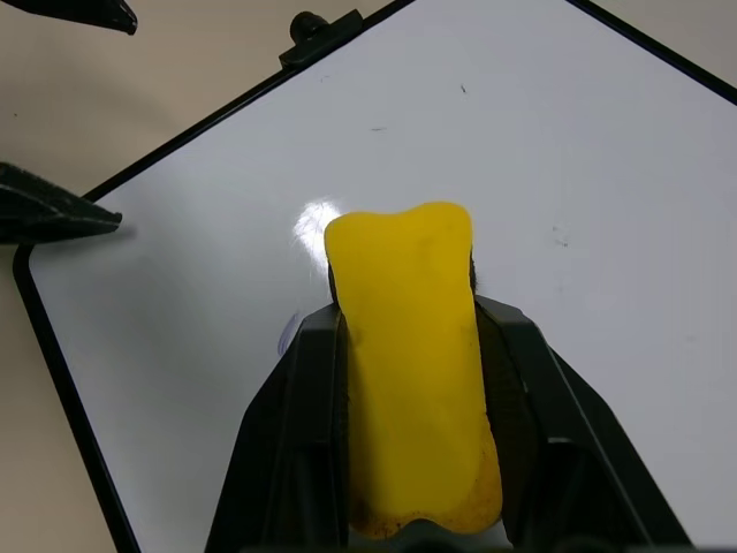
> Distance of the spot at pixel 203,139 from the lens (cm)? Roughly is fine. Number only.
14
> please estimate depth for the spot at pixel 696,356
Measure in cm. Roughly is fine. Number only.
10
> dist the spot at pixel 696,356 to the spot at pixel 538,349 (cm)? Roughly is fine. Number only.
6
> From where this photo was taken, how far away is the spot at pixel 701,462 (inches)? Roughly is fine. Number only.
4
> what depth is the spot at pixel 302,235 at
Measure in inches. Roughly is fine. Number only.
5
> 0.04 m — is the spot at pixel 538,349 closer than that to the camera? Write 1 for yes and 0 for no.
0
